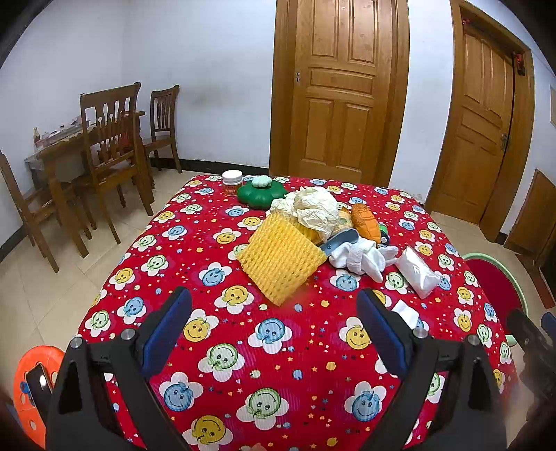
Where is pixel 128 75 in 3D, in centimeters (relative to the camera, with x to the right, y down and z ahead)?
(-173.2, -181.6, 155.4)

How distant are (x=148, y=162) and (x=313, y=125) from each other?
1454 mm

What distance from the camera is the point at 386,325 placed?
73 mm

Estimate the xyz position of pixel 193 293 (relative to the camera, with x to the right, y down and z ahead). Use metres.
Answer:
(-0.093, 0.073, 0.223)

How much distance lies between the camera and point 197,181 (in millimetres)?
478

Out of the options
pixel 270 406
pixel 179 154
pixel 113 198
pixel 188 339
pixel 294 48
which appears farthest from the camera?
pixel 179 154

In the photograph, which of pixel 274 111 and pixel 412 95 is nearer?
pixel 412 95

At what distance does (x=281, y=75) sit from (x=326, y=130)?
592 millimetres

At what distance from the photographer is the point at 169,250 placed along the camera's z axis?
276 mm

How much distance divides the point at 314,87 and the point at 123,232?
1804 millimetres

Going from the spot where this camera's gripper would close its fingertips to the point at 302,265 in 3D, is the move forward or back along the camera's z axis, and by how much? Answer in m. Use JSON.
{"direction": "forward", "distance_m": 0.086}

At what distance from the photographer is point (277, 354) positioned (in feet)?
0.557

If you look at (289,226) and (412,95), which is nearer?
(289,226)

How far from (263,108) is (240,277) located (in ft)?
5.207

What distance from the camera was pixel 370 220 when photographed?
248 mm

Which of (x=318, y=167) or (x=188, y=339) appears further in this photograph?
(x=318, y=167)

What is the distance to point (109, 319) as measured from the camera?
6.88 inches

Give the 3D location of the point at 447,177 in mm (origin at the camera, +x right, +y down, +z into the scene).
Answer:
(1517, -460, 1393)

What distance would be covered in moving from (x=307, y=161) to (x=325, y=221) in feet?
5.554

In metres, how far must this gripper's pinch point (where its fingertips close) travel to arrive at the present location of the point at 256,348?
0.088

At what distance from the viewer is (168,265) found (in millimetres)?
253

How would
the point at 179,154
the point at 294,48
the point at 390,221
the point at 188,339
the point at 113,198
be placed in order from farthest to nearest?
1. the point at 179,154
2. the point at 113,198
3. the point at 294,48
4. the point at 390,221
5. the point at 188,339

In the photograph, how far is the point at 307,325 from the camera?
0.641 feet

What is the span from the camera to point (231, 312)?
0.206 meters

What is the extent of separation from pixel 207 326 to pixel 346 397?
0.485 ft

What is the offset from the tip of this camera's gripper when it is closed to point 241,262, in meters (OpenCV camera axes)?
(-0.040, 0.004, 0.119)

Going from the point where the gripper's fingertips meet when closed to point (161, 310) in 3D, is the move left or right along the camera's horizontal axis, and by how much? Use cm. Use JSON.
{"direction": "left", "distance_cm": 5.0}
